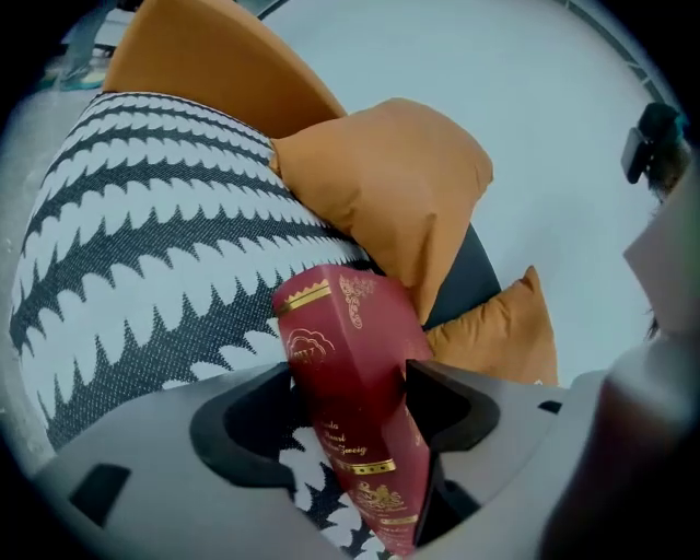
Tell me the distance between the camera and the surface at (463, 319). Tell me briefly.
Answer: 33.8 centimetres from the camera.
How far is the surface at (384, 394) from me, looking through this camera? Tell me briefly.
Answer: Around 7.0 centimetres.
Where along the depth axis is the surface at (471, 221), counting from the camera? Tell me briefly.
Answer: Depth: 42.8 centimetres.
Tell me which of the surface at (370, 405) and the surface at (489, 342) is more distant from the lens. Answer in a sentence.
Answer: The surface at (489, 342) is the farther one.
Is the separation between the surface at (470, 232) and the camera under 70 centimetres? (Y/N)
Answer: Y
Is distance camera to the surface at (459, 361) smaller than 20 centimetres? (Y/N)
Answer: N
